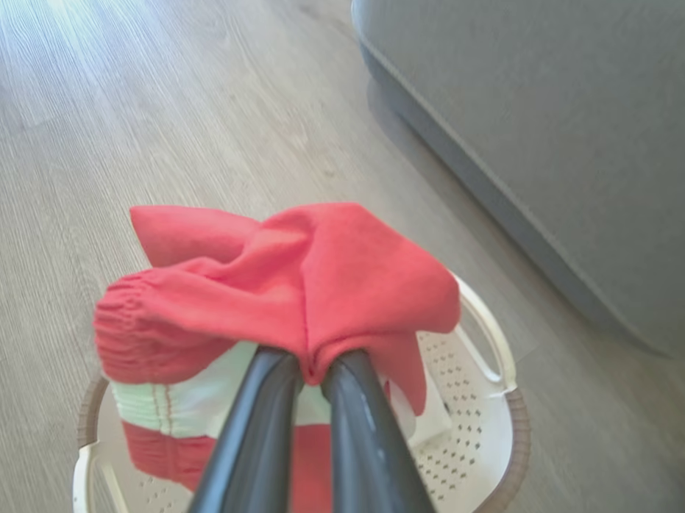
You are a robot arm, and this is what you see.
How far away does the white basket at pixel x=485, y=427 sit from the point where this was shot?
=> 29.4 centimetres.
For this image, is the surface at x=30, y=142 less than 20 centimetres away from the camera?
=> No.
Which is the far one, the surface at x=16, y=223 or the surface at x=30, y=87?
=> The surface at x=30, y=87.
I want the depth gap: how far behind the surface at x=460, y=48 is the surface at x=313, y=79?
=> 23.6 centimetres.
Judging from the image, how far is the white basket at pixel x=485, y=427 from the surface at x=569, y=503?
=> 20.3 centimetres.
